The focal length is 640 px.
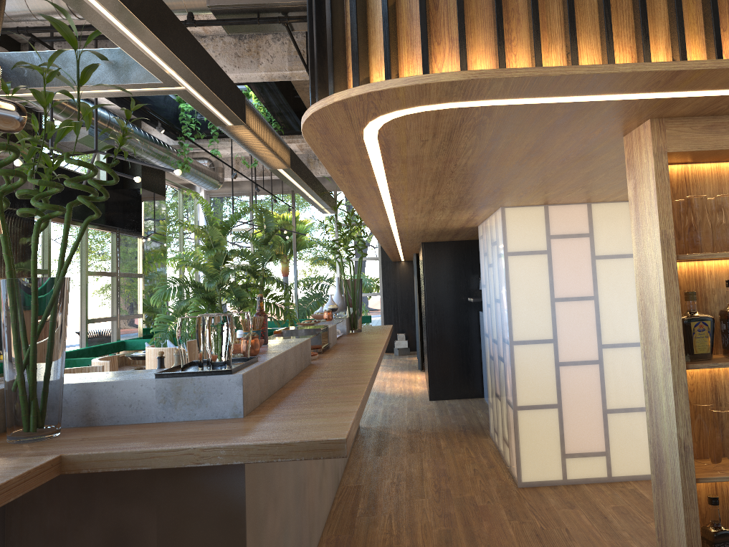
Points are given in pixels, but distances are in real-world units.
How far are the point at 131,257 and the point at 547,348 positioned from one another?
7.96 metres

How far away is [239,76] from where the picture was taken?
7.34 meters

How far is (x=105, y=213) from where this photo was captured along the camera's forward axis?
10.1 meters

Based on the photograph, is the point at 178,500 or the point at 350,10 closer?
the point at 350,10

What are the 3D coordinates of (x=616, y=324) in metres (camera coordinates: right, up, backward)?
(1.85, -0.38, -4.57)

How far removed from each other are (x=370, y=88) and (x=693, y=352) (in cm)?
147

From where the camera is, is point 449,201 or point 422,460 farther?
point 422,460

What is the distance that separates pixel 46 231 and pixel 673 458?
844 cm

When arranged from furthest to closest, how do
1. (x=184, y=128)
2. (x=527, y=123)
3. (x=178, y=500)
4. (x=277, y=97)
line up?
(x=184, y=128), (x=277, y=97), (x=178, y=500), (x=527, y=123)

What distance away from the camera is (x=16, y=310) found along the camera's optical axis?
2135mm

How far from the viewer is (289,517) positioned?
10.2ft

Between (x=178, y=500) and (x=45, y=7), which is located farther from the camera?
(x=45, y=7)

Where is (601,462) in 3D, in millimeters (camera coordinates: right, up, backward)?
(1706, -1357, -4565)

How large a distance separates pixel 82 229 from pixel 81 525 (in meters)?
1.02

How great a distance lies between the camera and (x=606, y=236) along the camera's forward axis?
15.1ft

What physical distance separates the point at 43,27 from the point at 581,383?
444 centimetres

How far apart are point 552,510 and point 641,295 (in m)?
2.29

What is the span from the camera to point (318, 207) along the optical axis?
6.49 m

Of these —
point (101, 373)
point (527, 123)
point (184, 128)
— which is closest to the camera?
point (527, 123)

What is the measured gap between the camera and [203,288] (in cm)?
1122

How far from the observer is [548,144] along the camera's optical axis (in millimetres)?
2512

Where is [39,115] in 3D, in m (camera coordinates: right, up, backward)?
(-3.77, 1.85, -7.65)

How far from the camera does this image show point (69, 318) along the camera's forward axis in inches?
366
